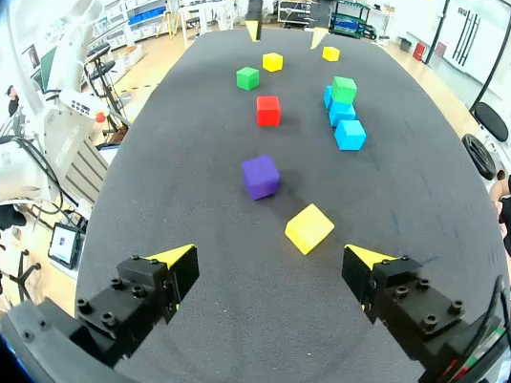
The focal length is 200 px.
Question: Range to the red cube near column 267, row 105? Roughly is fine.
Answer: Around 10 inches.

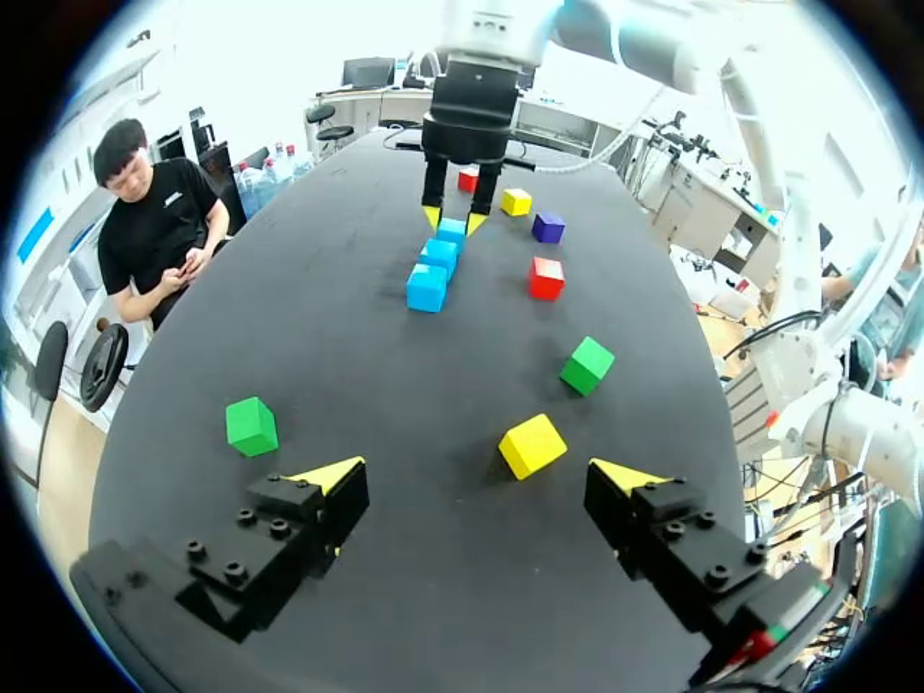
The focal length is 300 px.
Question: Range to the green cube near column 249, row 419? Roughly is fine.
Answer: Around 6 inches.

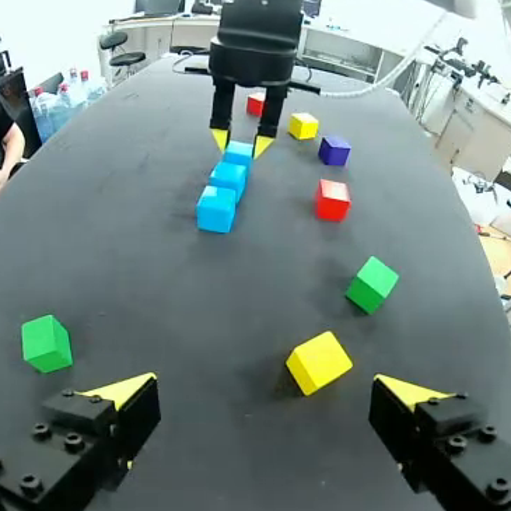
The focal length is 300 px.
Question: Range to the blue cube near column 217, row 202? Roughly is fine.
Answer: Around 10 inches.

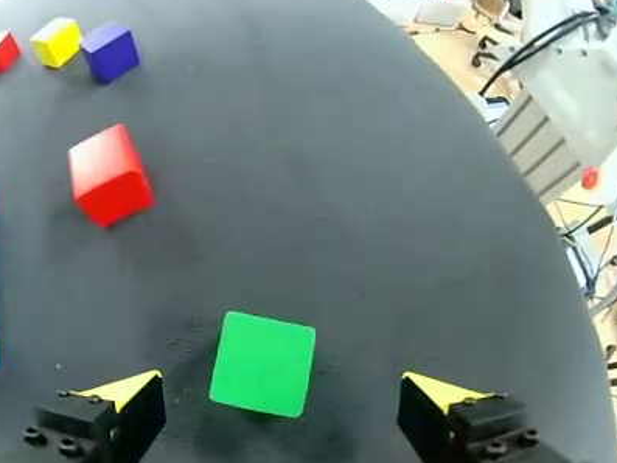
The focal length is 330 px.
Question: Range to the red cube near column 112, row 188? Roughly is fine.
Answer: Around 5 inches.

